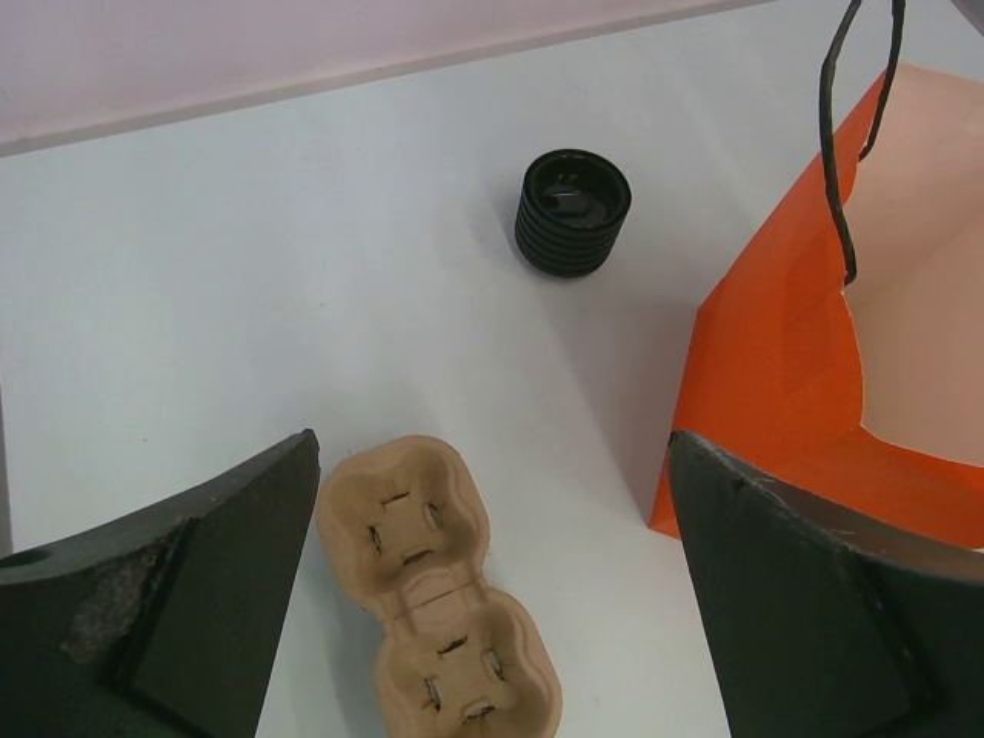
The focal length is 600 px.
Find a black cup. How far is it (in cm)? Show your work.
Position in the image: (575, 200)
Edge pixels: (556, 274), (586, 153)
Apparent size = √((586 − 556)² + (274 − 153)²) = 125 px
True size ≈ 10.5 cm
Distance from the camera = focal length × true size ÷ apparent size = 600 × 10.5 ÷ 125 = 50.4 cm
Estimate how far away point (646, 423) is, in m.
0.499
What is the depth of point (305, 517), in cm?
14.1
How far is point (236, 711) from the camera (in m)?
0.103
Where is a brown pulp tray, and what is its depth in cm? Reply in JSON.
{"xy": [463, 664], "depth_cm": 39.8}
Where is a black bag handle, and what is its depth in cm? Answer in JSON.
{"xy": [832, 185], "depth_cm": 24.8}
